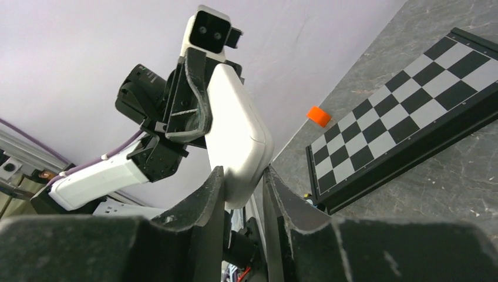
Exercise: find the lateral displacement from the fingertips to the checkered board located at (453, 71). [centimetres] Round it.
28 cm to the right.
